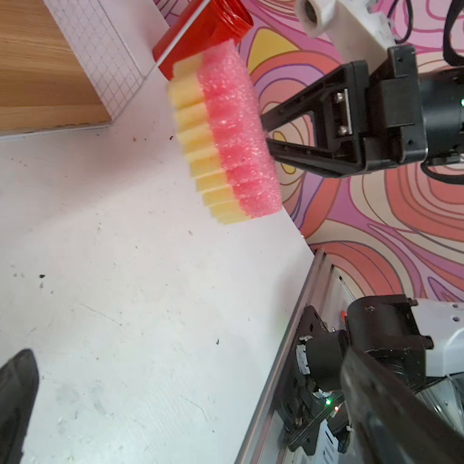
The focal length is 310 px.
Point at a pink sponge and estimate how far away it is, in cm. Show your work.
Location: (221, 136)
Edge pixels: (182, 144), (260, 124)
Size in pixels = √((260 - 182)² + (144 - 124)²) = 81 px
Physical size ≈ 4.7 cm
Depth = focal length × physical size / size in pixels = 310 × 4.7 / 81 = 18.0 cm
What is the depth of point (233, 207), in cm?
19.3
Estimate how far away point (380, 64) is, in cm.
21.9
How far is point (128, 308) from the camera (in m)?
0.280
